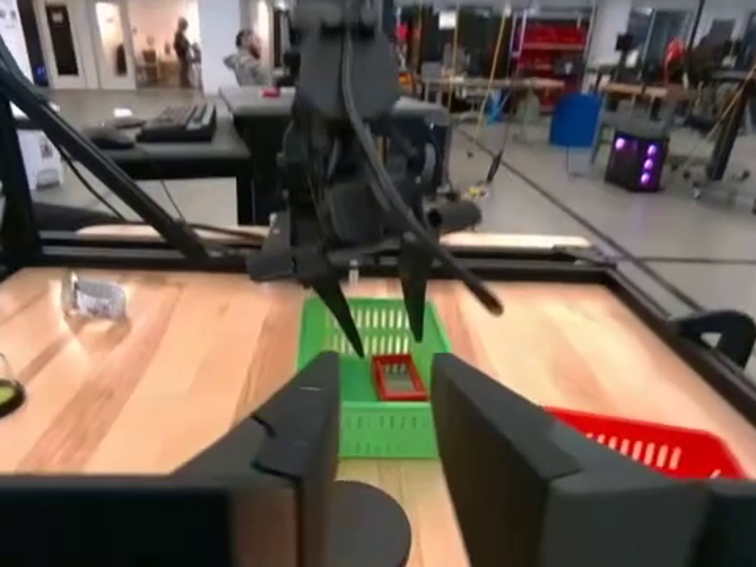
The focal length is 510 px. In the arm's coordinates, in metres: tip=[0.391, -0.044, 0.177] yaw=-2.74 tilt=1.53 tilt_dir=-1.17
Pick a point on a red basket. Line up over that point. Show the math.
Red basket: at (685, 454)
Where the gripper would land: below the image
Error right in the image ≈ 0.199 m
Error up in the image ≈ 0.146 m
Image right, in the arm's axes = (cos(yaw), sin(yaw)) = (cos(-2.74), sin(-2.74)) = (-0.920, -0.391)
Image up, in the arm's axes = (-sin(yaw), cos(yaw)) = (0.391, -0.920)
Move = error right × image right + error up × image up = 0.199 × (-0.920, -0.391) + 0.146 × (0.391, -0.920) = (-0.126, -0.212) m
New position = tip + move = (0.391, -0.044) + (-0.126, -0.212) = (0.265, -0.256) m
Length of the move = √((-0.126)² + (-0.212)²) = 0.247 m
Already lined up (within 0.02 m)? 0.247 ≥ 0.02, so no
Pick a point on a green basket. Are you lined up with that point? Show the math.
Green basket: at (388, 430)
Where the gripper would land: below the image
Error right in the image ≈ 0.026 m
Error up in the image ≈ 0.182 m
Image right, in the arm's axes = (cos(yaw), sin(yaw)) = (cos(-2.74), sin(-2.74)) = (-0.920, -0.391)
Image up, in the arm's axes = (-sin(yaw), cos(yaw)) = (0.391, -0.920)
Move = error right × image right + error up × image up = 0.026 × (-0.920, -0.391) + 0.182 × (0.391, -0.920) = (0.047, -0.178) m
New position = tip + move = (0.391, -0.044) + (0.047, -0.178) = (0.438, -0.222) m
Length of the move = √(0.047² + (-0.178)²) = 0.184 m
Lined up (within 0.02 m)? 0.184 ≥ 0.02, so no
